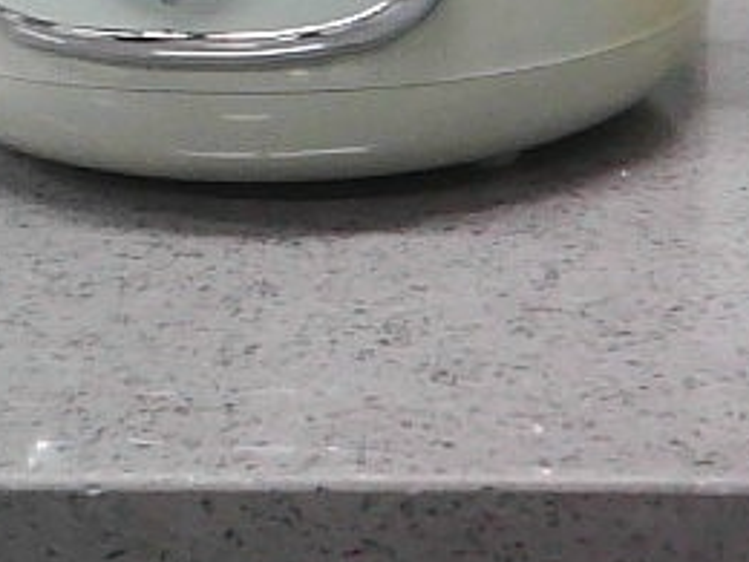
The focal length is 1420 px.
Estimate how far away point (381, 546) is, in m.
0.257
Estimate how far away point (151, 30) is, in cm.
31.8
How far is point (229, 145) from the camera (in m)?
0.338
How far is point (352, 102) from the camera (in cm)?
33.6
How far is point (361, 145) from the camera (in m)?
0.344
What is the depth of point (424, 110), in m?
0.343
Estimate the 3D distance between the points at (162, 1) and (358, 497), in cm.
12.9
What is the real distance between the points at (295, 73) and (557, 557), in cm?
13.7
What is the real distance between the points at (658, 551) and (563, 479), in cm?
2.2
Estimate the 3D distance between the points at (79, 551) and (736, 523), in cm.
11.9
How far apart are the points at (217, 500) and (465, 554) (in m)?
0.046
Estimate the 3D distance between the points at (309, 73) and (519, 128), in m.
0.057
